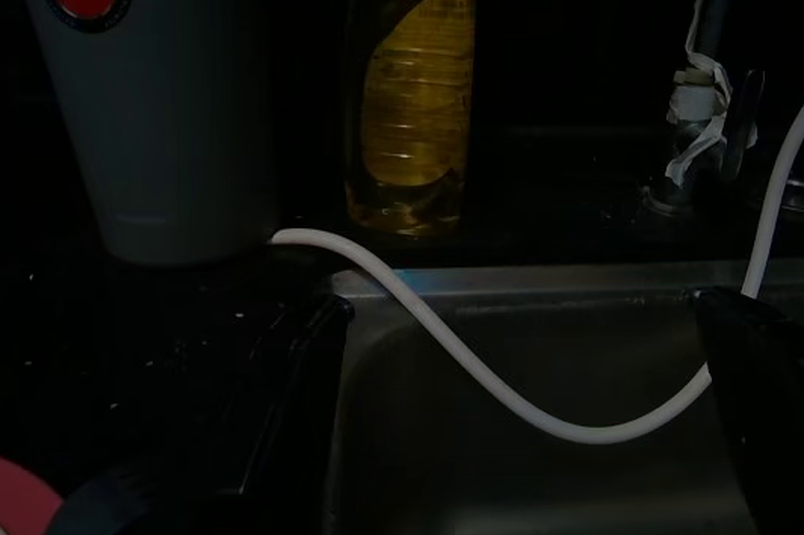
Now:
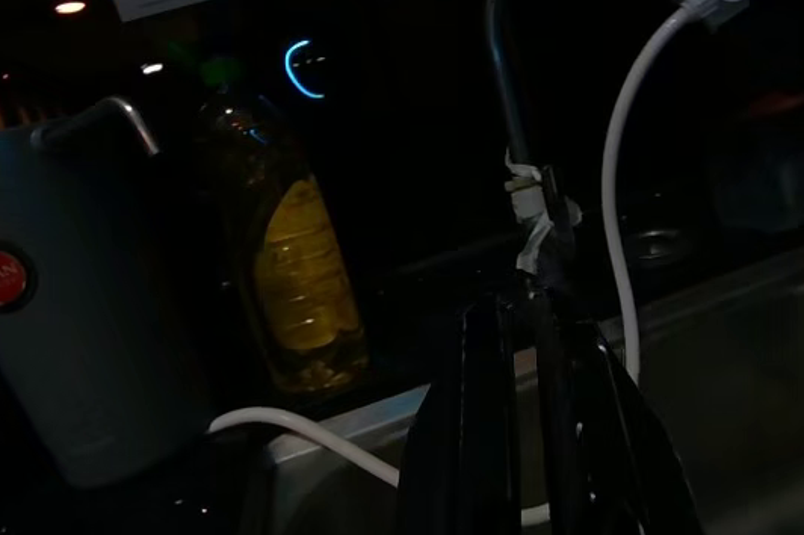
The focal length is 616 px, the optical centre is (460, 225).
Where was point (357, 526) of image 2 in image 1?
[410, 393]
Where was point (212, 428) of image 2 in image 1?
[275, 239]
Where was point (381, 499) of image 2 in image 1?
[446, 371]
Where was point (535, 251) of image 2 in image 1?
[687, 162]
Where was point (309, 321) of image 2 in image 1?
[404, 155]
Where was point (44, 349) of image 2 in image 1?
[117, 91]
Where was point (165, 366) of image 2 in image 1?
[244, 155]
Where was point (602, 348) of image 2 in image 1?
on the gripper
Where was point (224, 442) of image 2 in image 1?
[286, 258]
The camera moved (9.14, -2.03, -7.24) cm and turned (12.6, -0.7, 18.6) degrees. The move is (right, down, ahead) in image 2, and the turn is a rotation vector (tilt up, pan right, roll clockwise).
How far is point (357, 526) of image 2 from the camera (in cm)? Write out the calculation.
Match in image 1: (410, 393)
Lens distortion: small
With the camera's turn undone = (410, 393) rotated by (-12.6, 0.7, -18.6) degrees = (498, 555)
Shift in x = 498 − 357 = 141 px
Pixels from centre = 498 − 460 = 38 px
Depth = (focal length × move right − pixels from centre × move ahead) / shift = (616 × 9.14 − 38 × (-7.24)) / 141 = (5630.24 − (-275.12)) / 141 = 5905.36 / 141 = 41.9 cm
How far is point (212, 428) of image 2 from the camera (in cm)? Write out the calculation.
Match in image 1: (275, 239)
Lens distortion: small
With the camera's turn undone = (275, 239) rotated by (-12.6, 0.7, -18.6) degrees = (313, 435)
Shift in x = 313 − 212 = 101 px
Pixels from centre = 313 − 460 = -147 px
Depth = (focal length × move right − pixels from centre × move ahead) / shift = (616 × 9.14 − (-147) × (-7.24)) / 101 = (5630.24 − 1064.28) / 101 = 4565.96 / 101 = 45.2 cm
